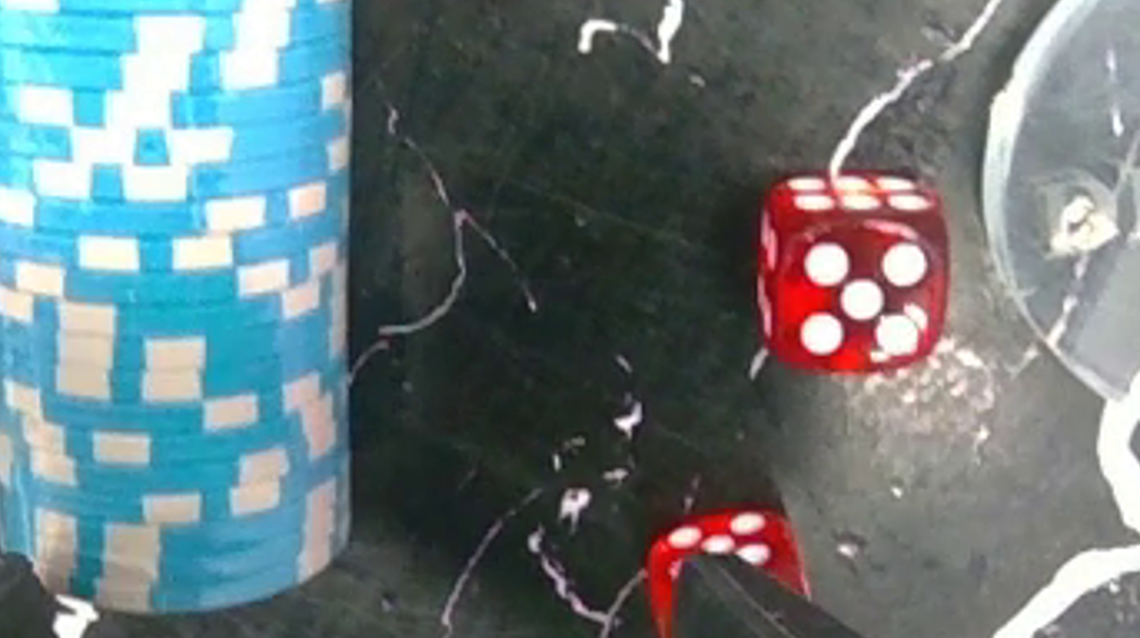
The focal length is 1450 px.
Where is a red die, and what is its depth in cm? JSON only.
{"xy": [852, 230], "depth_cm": 14.6}
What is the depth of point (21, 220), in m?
0.136
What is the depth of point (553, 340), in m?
0.173
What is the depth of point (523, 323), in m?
0.173
